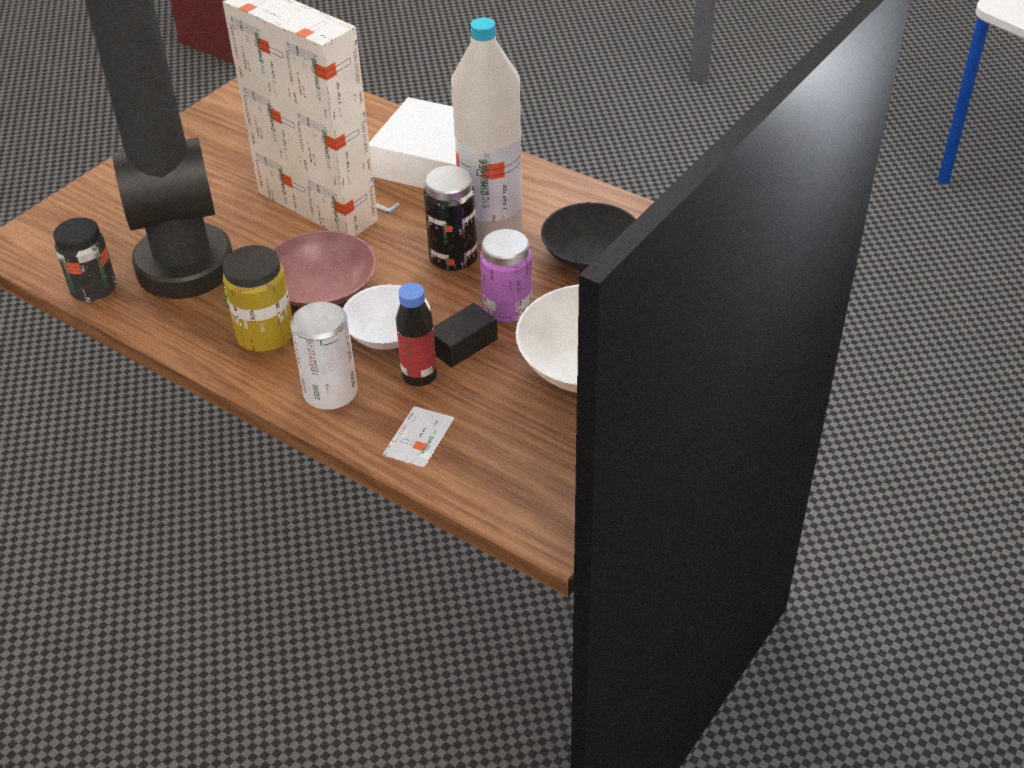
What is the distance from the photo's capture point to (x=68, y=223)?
5.588 ft

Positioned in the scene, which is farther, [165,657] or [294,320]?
[165,657]

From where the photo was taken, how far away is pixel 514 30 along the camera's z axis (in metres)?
3.73

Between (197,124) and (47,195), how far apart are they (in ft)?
4.34

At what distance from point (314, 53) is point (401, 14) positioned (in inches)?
89.28

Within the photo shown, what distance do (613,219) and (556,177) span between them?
155 millimetres

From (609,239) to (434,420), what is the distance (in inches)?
16.00

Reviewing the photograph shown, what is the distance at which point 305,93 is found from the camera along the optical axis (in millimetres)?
1696

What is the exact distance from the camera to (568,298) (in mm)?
1665

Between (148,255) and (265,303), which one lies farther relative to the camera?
(148,255)

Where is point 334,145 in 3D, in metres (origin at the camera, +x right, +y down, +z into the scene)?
(-0.231, -0.311, 1.719)

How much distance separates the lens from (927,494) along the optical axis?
2.46 metres

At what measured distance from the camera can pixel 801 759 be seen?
207.2 cm

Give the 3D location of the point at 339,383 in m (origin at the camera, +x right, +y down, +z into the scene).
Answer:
(-0.204, -0.001, 1.561)

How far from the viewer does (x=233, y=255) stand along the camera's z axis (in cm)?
161.4

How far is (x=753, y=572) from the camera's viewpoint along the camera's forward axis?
1.96 metres

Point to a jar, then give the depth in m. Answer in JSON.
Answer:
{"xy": [84, 259], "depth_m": 1.691}

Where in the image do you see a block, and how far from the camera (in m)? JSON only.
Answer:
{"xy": [464, 334], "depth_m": 1.628}

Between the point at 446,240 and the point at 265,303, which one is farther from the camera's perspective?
the point at 446,240
